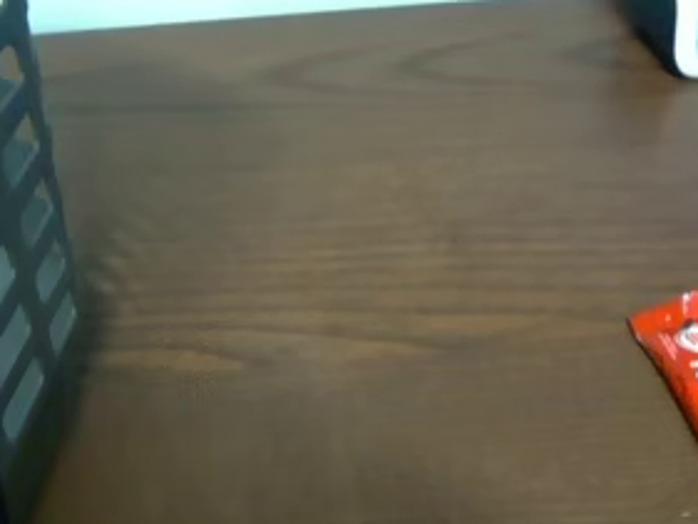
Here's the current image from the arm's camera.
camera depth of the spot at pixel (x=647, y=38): 52.5 cm
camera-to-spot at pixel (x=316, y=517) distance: 27.5 cm
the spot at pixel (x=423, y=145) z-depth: 44.4 cm
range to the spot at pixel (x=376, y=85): 49.9 cm
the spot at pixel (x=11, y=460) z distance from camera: 25.6 cm
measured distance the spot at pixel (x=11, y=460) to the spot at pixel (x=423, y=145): 26.9 cm
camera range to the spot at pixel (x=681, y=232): 37.5 cm
